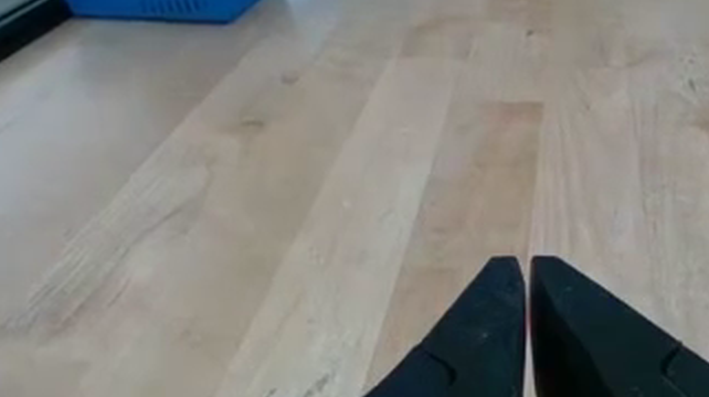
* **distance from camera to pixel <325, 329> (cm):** 25.5
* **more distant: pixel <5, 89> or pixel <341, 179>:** pixel <5, 89>
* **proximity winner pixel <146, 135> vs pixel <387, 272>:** pixel <387, 272>
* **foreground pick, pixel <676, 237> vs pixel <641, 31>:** pixel <676, 237>
